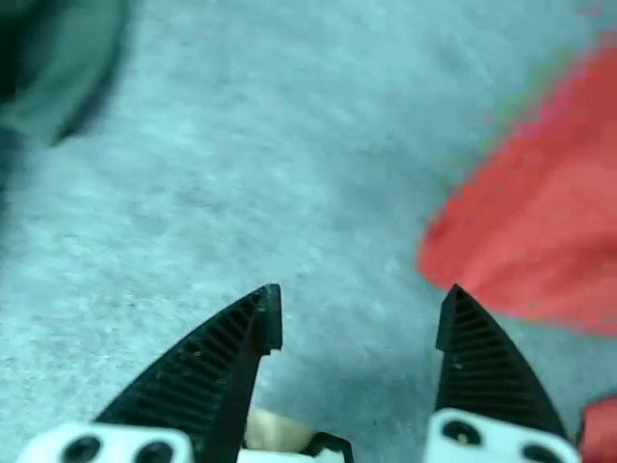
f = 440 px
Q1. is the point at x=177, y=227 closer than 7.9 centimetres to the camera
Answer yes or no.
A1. no

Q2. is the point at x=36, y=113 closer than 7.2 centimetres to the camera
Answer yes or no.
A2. no

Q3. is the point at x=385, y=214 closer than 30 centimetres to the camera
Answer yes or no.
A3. yes

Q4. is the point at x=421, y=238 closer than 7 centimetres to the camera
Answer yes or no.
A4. no

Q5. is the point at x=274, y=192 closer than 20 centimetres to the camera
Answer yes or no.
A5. yes

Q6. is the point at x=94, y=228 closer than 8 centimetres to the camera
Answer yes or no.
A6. no

